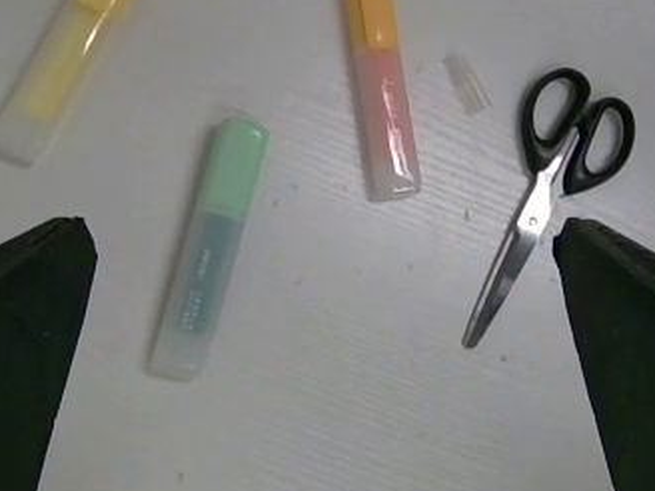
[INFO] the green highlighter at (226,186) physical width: 2.3 cm
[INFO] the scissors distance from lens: 41.2 cm
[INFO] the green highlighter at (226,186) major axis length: 12.0 cm
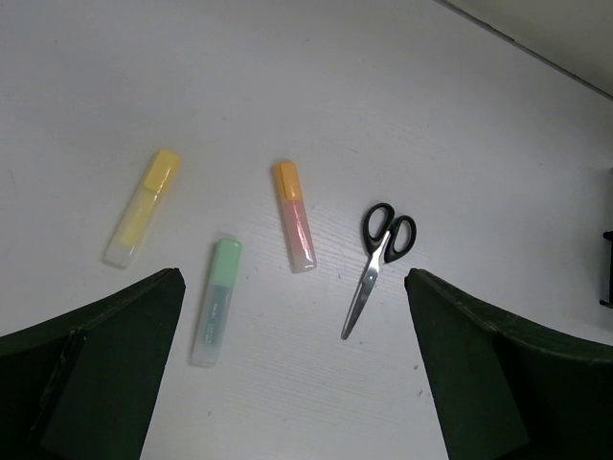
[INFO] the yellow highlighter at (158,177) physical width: 2.3 cm
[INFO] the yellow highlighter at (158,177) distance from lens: 35.2 cm
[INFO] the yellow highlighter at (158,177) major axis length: 11.9 cm
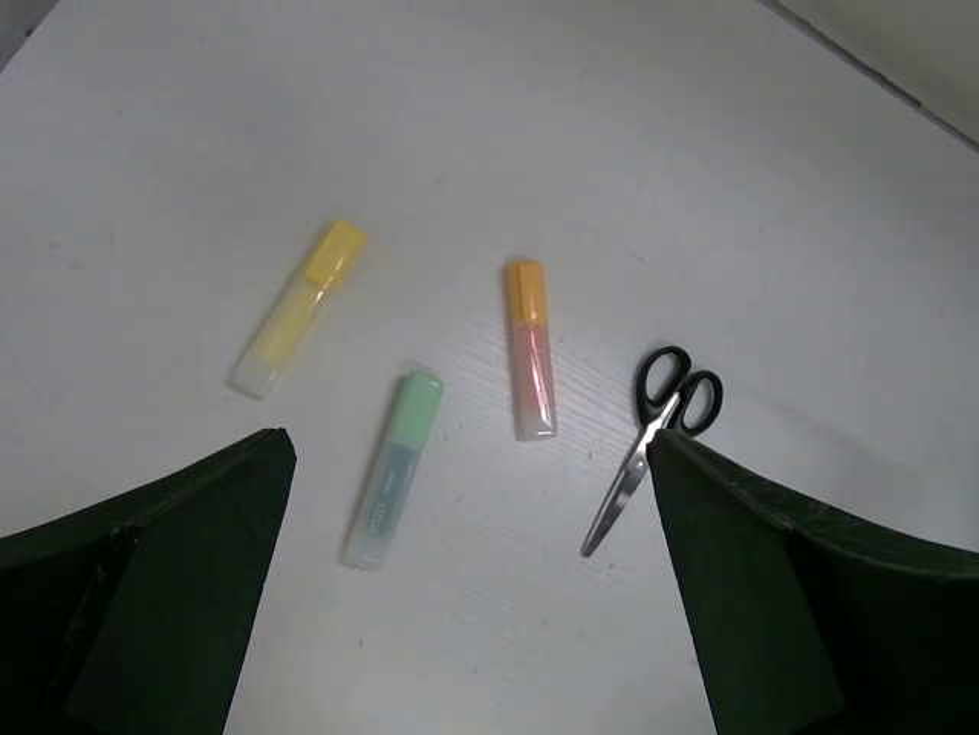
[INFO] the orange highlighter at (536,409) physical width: 2.5 cm
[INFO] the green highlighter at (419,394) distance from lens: 35.9 cm
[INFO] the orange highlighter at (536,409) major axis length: 11.6 cm
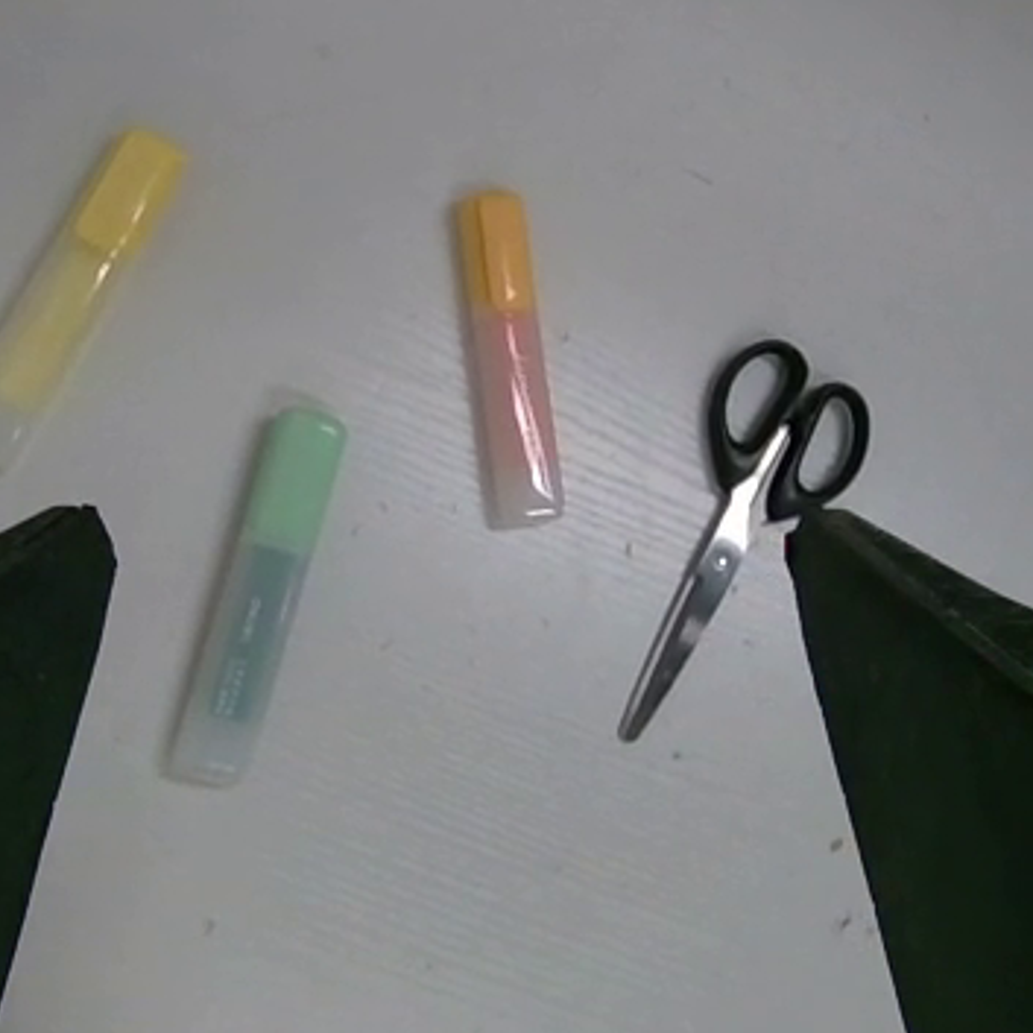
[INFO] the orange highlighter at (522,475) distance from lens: 39.3 cm
